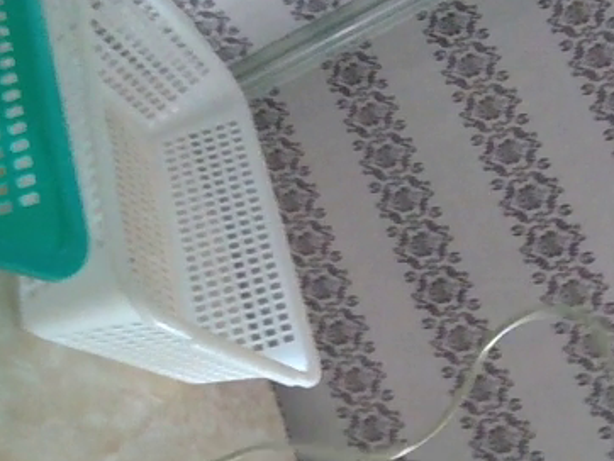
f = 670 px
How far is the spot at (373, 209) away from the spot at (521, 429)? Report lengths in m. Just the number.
0.306

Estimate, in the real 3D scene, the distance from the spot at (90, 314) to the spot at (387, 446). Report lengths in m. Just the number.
0.460

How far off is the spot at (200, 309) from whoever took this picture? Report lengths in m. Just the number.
0.599

